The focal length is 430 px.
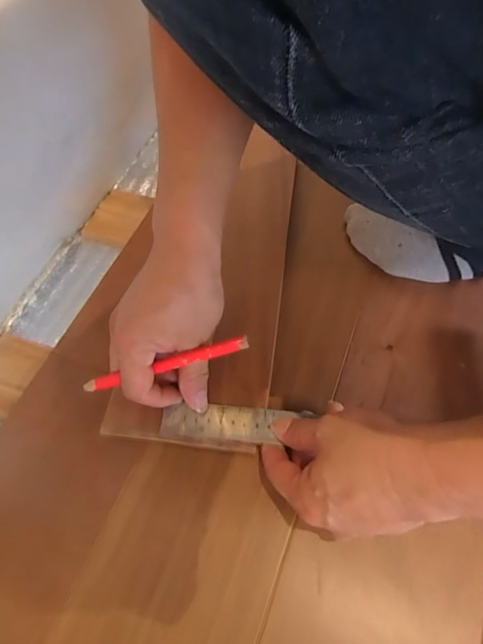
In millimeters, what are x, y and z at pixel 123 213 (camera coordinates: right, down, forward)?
(-151, -139, 545)

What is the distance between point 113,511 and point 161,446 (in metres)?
0.06

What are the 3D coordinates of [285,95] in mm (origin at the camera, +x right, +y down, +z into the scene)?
(13, -68, 128)

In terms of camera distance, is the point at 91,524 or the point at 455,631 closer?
the point at 455,631

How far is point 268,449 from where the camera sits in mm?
331

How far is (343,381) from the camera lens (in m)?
0.38

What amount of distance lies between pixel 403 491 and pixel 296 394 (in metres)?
0.15

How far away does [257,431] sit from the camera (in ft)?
1.12

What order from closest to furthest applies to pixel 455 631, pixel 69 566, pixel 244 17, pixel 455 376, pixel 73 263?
pixel 244 17 < pixel 455 631 < pixel 69 566 < pixel 455 376 < pixel 73 263

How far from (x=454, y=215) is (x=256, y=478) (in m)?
0.25

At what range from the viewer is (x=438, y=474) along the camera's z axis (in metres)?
0.23

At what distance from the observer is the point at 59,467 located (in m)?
0.36

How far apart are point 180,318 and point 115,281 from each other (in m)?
0.18

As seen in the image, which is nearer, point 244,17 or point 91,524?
point 244,17

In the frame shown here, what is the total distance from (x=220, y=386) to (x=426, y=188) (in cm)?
24.2

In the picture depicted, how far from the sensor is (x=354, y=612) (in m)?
0.29

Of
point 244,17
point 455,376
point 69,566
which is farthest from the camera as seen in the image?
point 455,376

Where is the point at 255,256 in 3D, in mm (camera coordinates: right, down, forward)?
(14, -67, 439)

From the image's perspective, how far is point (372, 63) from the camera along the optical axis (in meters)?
0.11

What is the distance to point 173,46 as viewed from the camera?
28.8 cm

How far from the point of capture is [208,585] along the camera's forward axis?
0.31 metres

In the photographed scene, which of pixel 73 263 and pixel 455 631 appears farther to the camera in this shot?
pixel 73 263

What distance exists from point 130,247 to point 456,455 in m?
0.38
